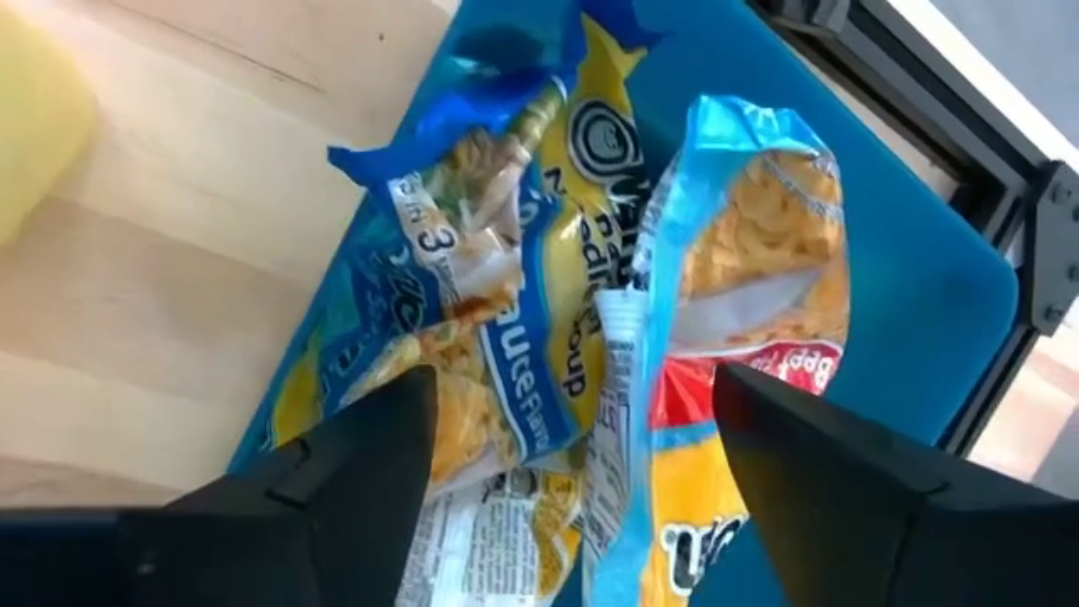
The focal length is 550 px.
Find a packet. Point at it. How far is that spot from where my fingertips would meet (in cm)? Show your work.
Where the fingertips would meet: at (591, 394), depth ≈ 10.9 cm
Packet: at (744, 213), depth ≈ 11.2 cm
Forward = object depth − fingertip depth = 11.2 − 10.9 = 0.3 cm
Right of the fingertips ≈ 3.1 cm
Down from the fingertips ≈ -3.6 cm
Distance = √(forward² + right² + down²) = √(0.3² + 3.1² + (-3.6)²) = 4.8 cm
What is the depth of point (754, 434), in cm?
9.6
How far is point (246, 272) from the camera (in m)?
0.158
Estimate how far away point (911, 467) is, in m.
0.067
